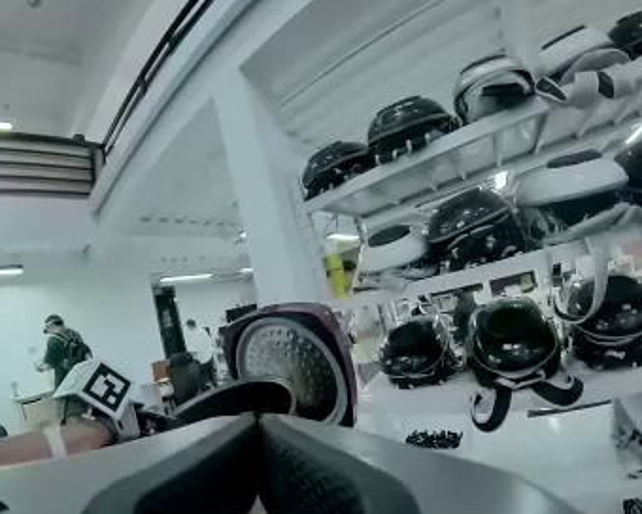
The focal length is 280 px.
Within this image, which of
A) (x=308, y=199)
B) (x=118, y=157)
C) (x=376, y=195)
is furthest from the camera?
(x=118, y=157)

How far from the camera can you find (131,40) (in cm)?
265.3

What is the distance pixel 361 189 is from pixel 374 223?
0.628 metres

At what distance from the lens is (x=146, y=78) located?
224.0 cm

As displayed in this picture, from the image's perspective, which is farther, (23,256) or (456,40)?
(23,256)

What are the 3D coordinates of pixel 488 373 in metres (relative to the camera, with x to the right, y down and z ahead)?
(0.610, 0.396, 0.940)

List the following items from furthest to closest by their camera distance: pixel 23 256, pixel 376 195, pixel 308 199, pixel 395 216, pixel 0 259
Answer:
pixel 23 256 → pixel 0 259 → pixel 395 216 → pixel 376 195 → pixel 308 199

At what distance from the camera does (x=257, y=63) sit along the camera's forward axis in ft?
4.191

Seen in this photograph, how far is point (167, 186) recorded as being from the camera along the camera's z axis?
219.2 centimetres

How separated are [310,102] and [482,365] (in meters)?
2.058

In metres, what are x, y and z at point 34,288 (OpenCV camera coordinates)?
(-3.853, 0.365, 2.673)

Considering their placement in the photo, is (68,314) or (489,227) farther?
(68,314)

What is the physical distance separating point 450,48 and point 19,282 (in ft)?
17.523

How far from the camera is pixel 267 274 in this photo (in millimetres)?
1177

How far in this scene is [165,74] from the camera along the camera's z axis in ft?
4.827

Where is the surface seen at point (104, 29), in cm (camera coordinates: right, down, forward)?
(-267.3, -317.7, 259.4)

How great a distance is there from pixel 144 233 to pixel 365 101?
2815 millimetres

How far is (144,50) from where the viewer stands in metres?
2.904

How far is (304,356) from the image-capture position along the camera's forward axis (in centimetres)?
45.9

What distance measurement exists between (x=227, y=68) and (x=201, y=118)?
0.360 meters

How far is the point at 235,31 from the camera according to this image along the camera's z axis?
125.4 cm

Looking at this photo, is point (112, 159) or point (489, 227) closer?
point (489, 227)

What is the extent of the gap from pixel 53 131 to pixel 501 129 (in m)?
6.421
